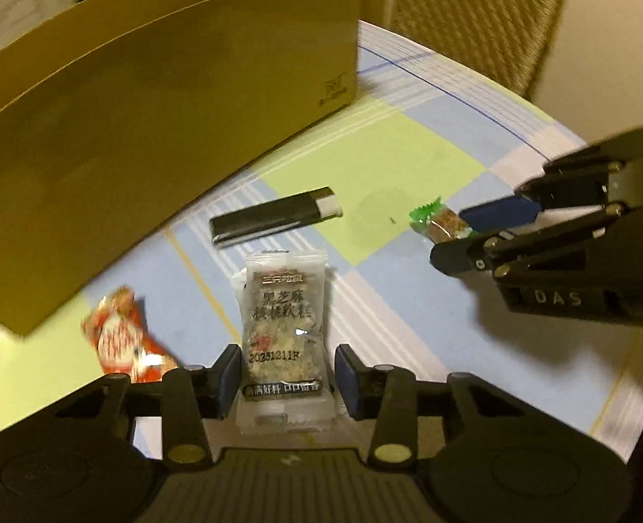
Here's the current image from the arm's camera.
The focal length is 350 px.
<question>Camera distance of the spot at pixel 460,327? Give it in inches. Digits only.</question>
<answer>7.2</answer>
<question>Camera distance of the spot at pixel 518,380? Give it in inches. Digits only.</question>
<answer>6.5</answer>
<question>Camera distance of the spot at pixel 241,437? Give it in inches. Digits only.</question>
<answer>5.8</answer>
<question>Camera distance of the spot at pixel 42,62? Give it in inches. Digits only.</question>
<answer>8.5</answer>
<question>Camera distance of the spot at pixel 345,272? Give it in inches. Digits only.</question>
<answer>8.0</answer>
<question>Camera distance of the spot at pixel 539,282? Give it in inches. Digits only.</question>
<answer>4.2</answer>
